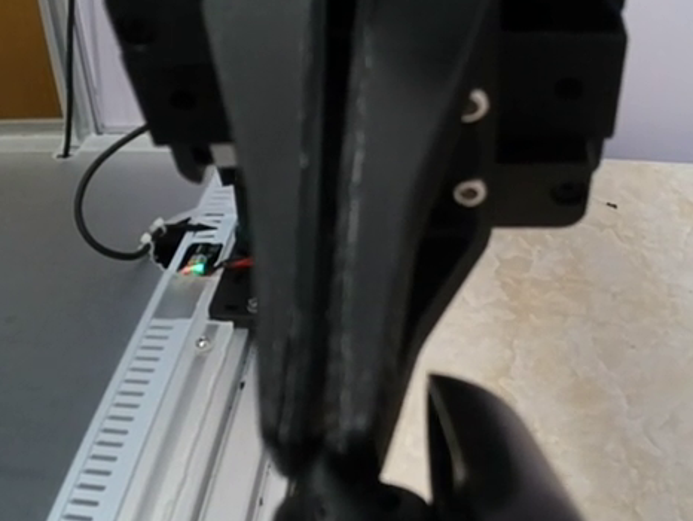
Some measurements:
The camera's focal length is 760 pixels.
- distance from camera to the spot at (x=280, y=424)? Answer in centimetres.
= 9.6
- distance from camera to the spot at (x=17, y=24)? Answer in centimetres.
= 130.5
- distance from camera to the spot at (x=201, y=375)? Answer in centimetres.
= 48.1
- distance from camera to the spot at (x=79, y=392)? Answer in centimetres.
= 47.1
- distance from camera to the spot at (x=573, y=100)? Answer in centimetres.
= 14.7
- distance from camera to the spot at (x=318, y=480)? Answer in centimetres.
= 9.6
